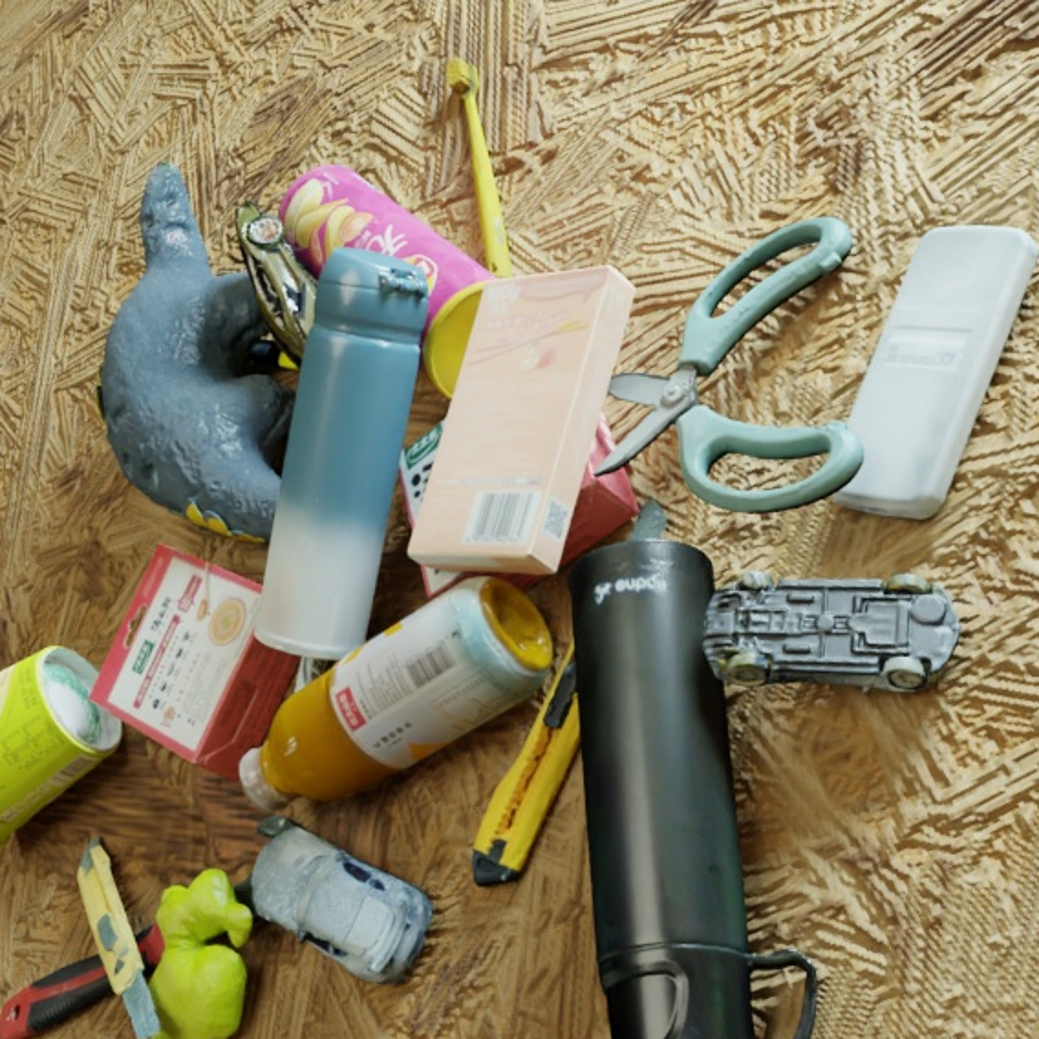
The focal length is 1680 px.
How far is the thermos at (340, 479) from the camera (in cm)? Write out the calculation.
Edges: (382, 254), (304, 657)
Actual size parallel to the image plane ≈ 22.6 cm
Size in pixels = √((382 - 304)² + (657 - 254)²) = 410 px
Depth = focal length × actual size / size in pixels = 1680 × 22.6 / 410 = 92.6 cm
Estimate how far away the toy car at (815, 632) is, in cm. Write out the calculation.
Edges: (703, 629), (959, 632)
Actual size parallel to the image plane ≈ 11.0 cm
Size in pixels = √((959 - 703)² + (632 - 629)²) = 256 px
Depth = focal length × actual size / size in pixels = 1680 × 11.0 / 256 = 72.2 cm
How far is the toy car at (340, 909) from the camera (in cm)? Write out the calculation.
Edges: (254, 861), (421, 950)
Actual size parallel to the image plane ≈ 10.0 cm
Size in pixels = √((421 - 254)² + (950 - 861)²) = 189 px
Depth = focal length × actual size / size in pixels = 1680 × 10.0 / 189 = 88.9 cm
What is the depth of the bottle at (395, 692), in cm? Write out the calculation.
Edges: (247, 795), (540, 611)
Actual size parallel to the image plane ≈ 18.3 cm
Size in pixels = √((540 - 247)² + (795 - 611)²) = 346 px
Depth = focal length × actual size / size in pixels = 1680 × 18.3 / 346 = 88.9 cm
